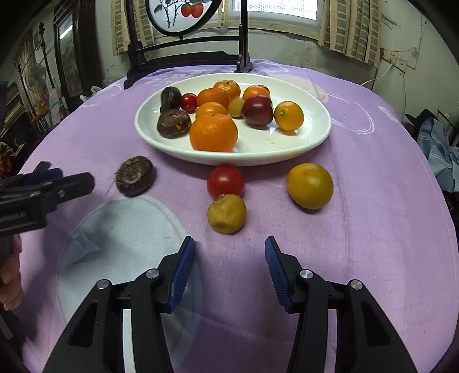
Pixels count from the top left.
The yellow-green fruit at pixel (227, 213) and the orange fruit at pixel (212, 132) differ in depth, and the closer of them is the yellow-green fruit.
The physical width of the yellow-green fruit at pixel (227, 213) comes out to 27 mm.
Looking at the red tomato at pixel (225, 179) and the white plate, the camera sits closer to the red tomato.
